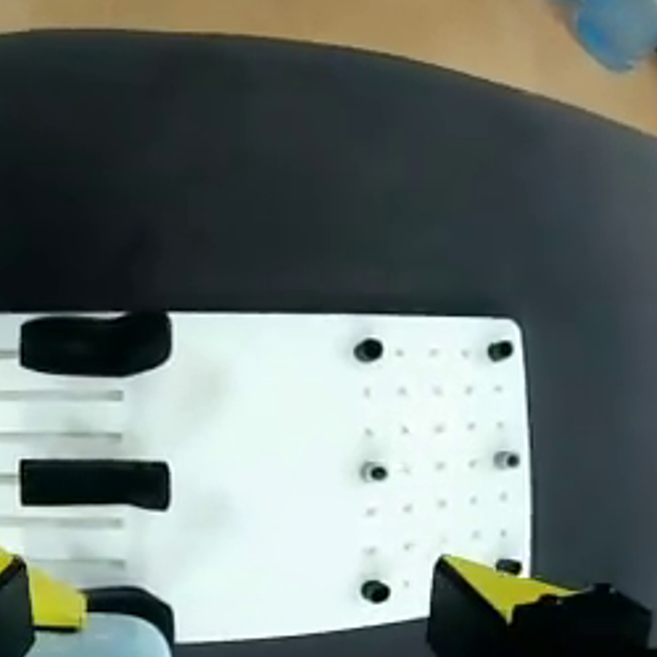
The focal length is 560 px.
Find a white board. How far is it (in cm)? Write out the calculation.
Position in the image: (267, 420)
Edges: (246, 315), (246, 637)
Size in pixels = 637 - 315 = 322 px
True size ≈ 15.7 cm
Depth = focal length · true size / size in pixels = 560 · 15.7 / 322 = 27.3 cm
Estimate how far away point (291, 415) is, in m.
0.27
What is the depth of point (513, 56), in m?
1.28
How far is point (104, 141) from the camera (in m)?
0.28
